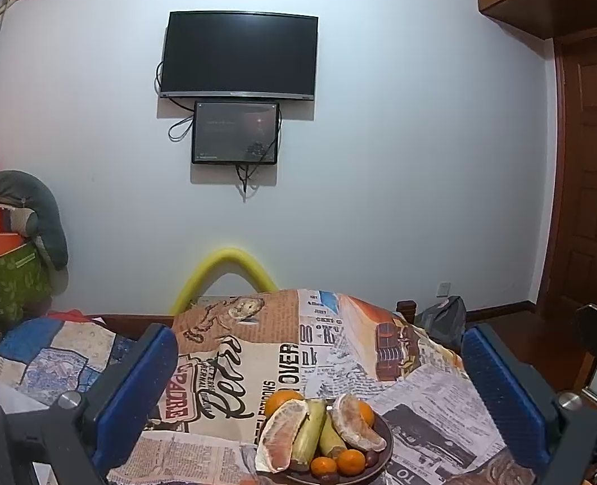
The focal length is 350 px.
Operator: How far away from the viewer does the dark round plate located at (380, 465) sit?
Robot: 0.38 m.
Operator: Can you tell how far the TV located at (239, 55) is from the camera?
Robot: 1.40 m.
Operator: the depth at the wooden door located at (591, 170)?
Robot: 1.56 m.
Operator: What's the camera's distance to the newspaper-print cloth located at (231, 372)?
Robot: 0.66 m.
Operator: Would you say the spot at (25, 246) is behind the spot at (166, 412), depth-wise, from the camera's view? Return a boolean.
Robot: True
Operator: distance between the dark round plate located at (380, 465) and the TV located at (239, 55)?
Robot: 1.58 m.
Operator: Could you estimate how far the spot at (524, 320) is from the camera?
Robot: 2.03 m.
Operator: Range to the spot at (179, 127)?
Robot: 1.50 m.
